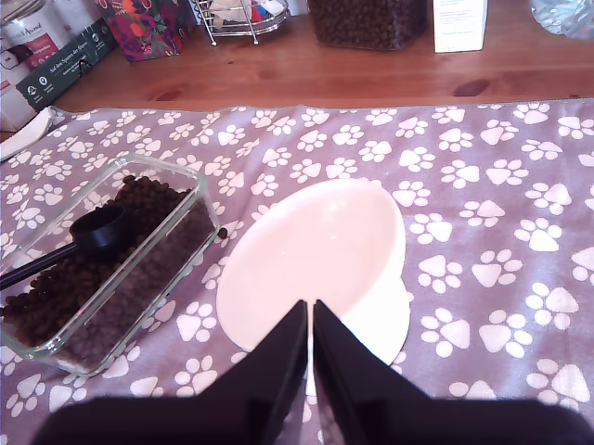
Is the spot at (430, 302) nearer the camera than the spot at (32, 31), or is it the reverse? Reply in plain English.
I'd say the spot at (430, 302).
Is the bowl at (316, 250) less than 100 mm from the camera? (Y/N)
N
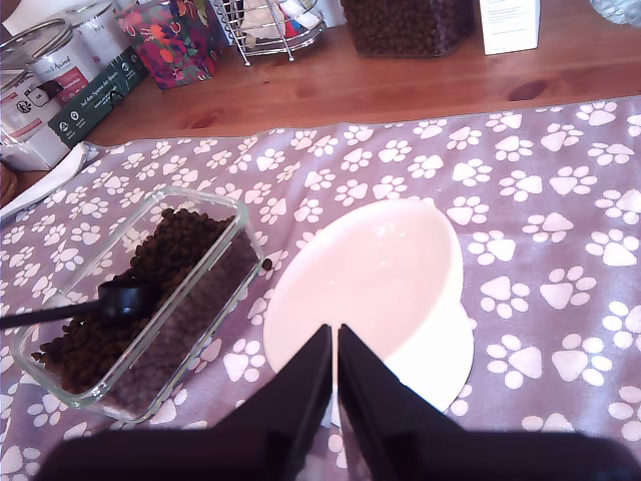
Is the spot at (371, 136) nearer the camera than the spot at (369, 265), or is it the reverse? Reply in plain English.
I'd say the spot at (369, 265).
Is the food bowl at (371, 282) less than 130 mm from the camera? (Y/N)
N
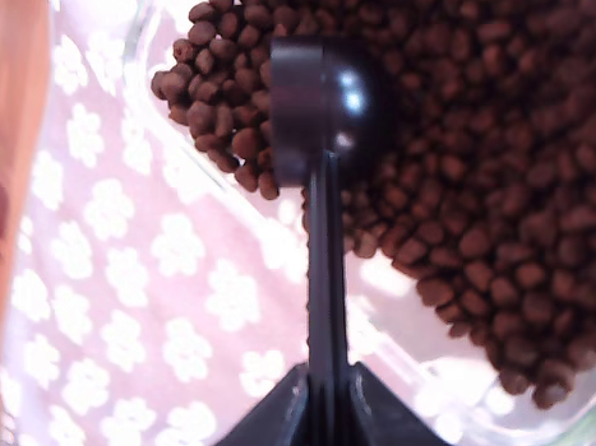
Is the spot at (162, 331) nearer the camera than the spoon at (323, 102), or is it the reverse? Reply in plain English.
I'd say the spoon at (323, 102).
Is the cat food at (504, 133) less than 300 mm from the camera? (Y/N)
Y
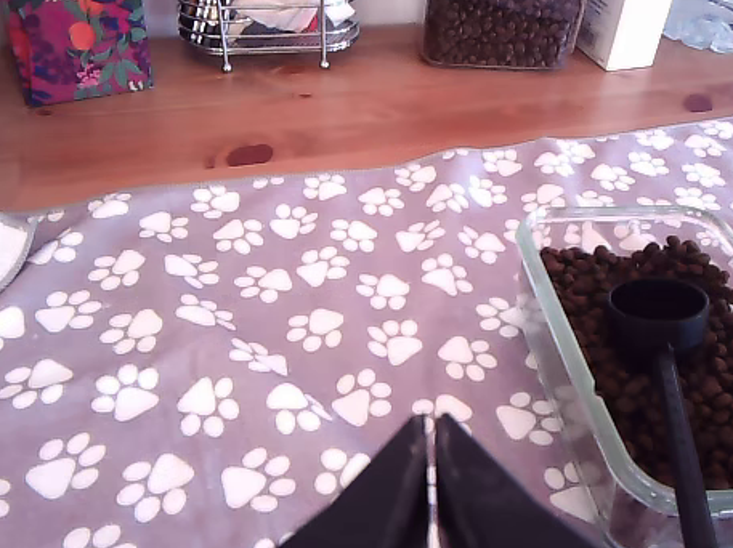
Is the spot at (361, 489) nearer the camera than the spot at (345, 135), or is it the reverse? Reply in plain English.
I'd say the spot at (361, 489).
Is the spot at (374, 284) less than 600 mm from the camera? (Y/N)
Y
